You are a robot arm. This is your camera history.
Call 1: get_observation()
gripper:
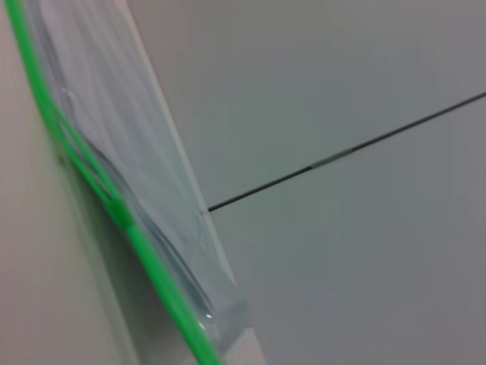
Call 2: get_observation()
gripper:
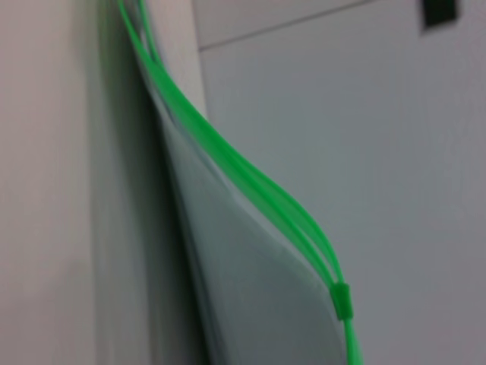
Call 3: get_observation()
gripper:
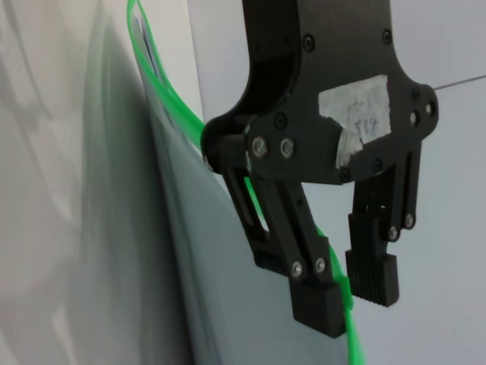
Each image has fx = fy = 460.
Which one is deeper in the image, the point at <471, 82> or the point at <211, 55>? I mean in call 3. The point at <211, 55>, I'd say.
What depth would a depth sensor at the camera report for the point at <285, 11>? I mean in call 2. Its depth is about 48.6 cm.
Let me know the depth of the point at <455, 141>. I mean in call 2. I'd say 41.7 cm.
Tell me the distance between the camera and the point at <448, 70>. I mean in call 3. 49.2 cm.
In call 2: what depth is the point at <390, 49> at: Approximately 45.0 cm.
